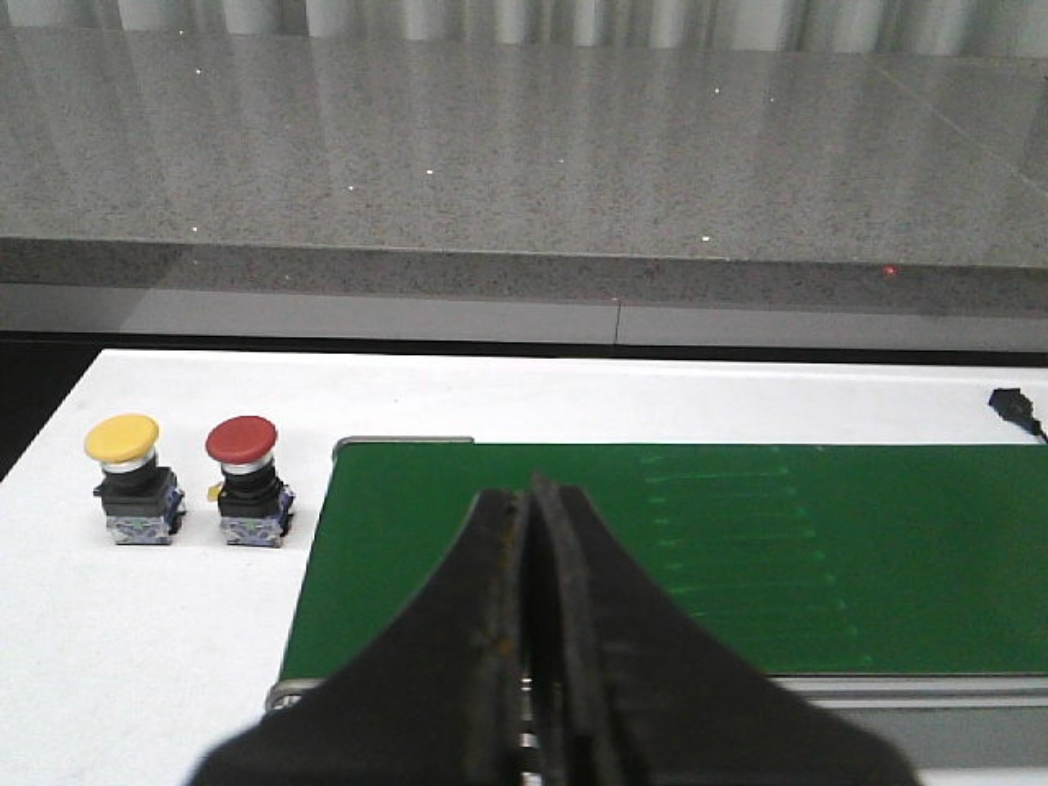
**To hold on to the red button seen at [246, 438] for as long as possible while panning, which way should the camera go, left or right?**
Left

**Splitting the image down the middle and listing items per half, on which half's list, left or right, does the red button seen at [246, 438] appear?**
Left

